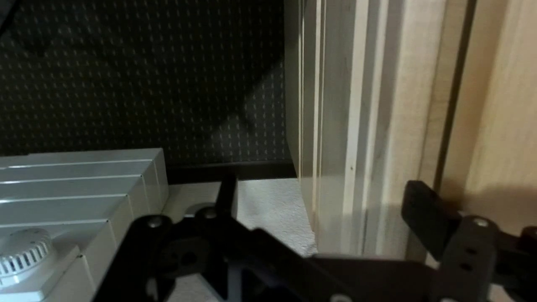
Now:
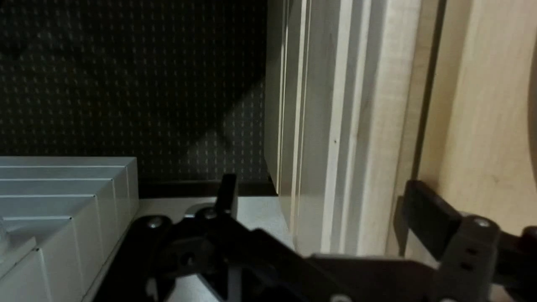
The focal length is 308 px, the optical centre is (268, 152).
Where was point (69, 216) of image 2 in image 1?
[105, 219]
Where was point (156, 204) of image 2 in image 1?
[184, 190]
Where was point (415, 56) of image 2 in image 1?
[433, 114]
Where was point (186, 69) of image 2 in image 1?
[204, 54]
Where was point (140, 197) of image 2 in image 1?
[169, 183]
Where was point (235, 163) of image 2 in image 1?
[259, 145]
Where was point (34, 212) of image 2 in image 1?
[75, 216]
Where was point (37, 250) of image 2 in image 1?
[80, 256]
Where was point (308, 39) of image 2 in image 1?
[324, 46]
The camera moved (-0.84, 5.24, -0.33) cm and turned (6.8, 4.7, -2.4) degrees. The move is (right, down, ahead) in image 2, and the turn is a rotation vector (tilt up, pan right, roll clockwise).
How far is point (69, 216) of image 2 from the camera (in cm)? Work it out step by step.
In image 1: (105, 219)
Lens distortion: small
With the camera's turn undone = (105, 219) rotated by (-6.8, -4.7, 2.4) degrees = (61, 255)
Disparity in y = 255 - 216 = 39 px
Pixels from centre = 255 - 152 = 103 px
Depth = (focal length * move down - pixels from centre * move ahead) / disparity = (308 * 5.24 - 103 * (-0.33)) / 39 = (1613.92 - (-33.99)) / 39 = 1647.91 / 39 = 42.3 cm
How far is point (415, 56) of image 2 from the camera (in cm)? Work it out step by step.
In image 1: (433, 114)
Lens distortion: small
With the camera's turn undone = (433, 114) rotated by (-6.8, -4.7, 2.4) degrees = (402, 158)
Disparity in y = 158 - 56 = 102 px
Pixels from centre = 158 - 152 = 6 px
Depth = (focal length * move down - pixels from centre * move ahead) / disparity = (308 * 5.24 - 6 * (-0.33)) / 102 = (1613.92 - (-1.98)) / 102 = 1615.9 / 102 = 15.8 cm
